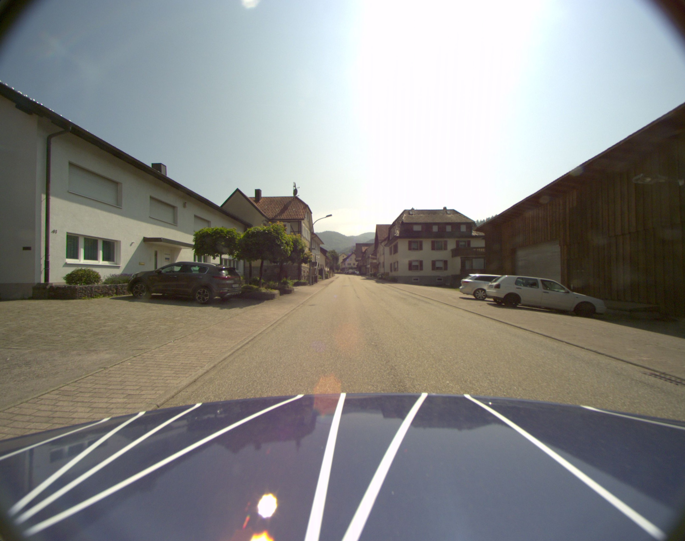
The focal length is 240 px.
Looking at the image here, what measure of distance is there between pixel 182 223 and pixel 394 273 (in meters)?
31.4

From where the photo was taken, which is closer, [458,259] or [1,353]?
[1,353]

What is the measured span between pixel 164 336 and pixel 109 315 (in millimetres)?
3071

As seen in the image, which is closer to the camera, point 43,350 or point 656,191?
point 43,350

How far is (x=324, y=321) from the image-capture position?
8140mm

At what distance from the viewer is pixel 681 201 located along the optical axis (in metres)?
8.36

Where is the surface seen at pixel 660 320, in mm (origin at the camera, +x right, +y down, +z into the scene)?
(11748, 1750, 8927)

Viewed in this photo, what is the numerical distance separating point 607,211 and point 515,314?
787 cm

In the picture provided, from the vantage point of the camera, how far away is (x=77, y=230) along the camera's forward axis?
9952 mm

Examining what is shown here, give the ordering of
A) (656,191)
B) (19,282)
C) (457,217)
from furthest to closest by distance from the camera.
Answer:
(457,217)
(656,191)
(19,282)

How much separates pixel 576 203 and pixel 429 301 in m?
9.60

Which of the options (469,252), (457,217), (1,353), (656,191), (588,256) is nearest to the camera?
(1,353)

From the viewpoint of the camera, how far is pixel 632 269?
33.3ft

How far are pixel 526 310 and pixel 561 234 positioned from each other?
7.48 m

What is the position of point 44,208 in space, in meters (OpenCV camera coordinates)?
(-10.99, -2.37, 8.82)

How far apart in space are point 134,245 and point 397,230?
31.5m

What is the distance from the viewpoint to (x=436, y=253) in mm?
35923

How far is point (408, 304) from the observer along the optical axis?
11.8 m

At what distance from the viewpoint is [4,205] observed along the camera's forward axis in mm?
8548

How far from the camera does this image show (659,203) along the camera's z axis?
9.05 m

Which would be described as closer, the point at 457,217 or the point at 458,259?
the point at 458,259

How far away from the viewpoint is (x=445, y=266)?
35790mm

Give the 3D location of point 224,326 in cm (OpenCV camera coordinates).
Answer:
(-353, 158, 714)
